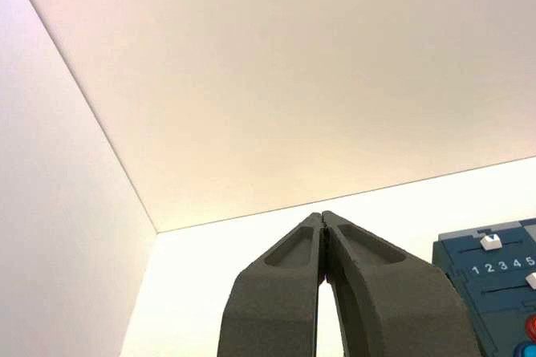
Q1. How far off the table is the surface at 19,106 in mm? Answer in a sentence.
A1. Its height is 316 millimeters.

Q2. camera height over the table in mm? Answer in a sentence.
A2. The camera is at 434 millimeters.

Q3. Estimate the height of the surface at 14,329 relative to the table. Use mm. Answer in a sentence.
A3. It's 167 millimeters up.

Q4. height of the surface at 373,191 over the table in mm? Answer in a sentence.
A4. Its height is 0 millimeters.

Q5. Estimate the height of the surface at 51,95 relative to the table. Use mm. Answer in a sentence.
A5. It's 304 millimeters up.

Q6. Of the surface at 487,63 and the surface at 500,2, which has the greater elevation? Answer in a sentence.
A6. It's the surface at 500,2.

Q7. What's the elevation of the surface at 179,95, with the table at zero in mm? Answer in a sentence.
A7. It's 247 millimeters up.

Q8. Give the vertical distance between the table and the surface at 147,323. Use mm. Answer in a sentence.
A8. It's 0 millimeters up.

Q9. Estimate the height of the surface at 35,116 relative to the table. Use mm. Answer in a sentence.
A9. Its height is 297 millimeters.

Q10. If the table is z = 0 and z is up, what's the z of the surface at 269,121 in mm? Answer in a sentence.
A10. It's 176 millimeters up.

